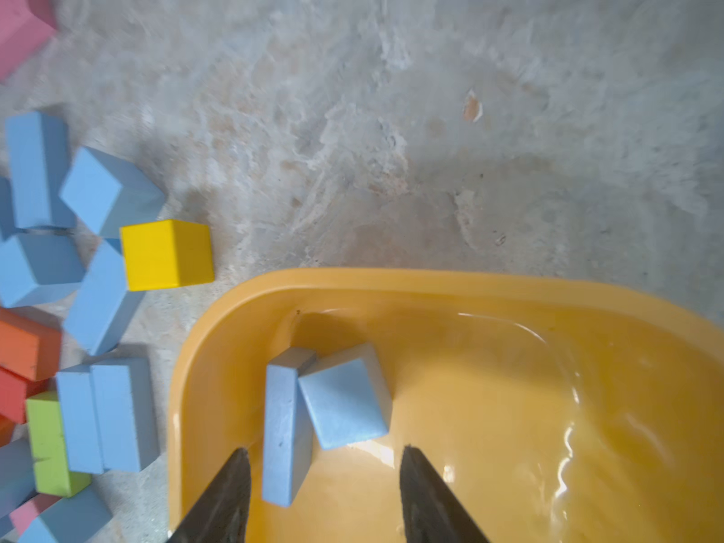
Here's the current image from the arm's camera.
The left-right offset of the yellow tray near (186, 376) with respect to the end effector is five centimetres to the left.
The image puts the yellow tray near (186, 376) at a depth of ten centimetres.
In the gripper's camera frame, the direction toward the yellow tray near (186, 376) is up.
